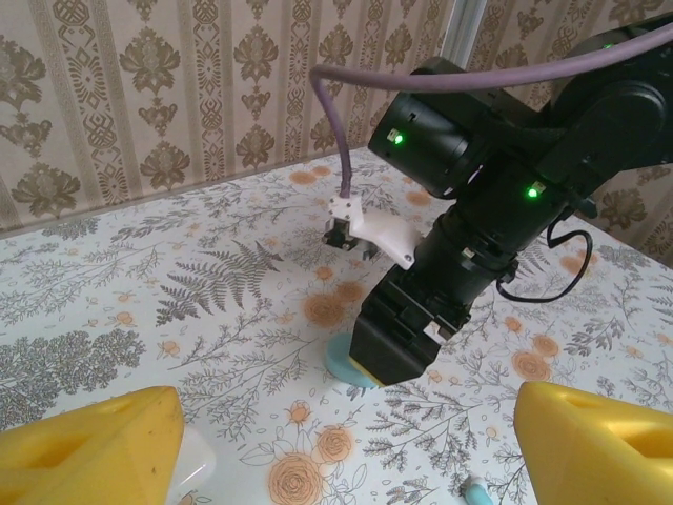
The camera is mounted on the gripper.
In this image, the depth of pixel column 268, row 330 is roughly 40.3 cm.
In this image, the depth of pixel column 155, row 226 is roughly 49.7 cm.
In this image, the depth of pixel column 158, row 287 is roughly 42.4 cm.
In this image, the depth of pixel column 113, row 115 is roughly 48.5 cm.
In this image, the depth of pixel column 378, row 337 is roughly 28.6 cm.
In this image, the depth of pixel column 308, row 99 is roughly 65.8 cm.
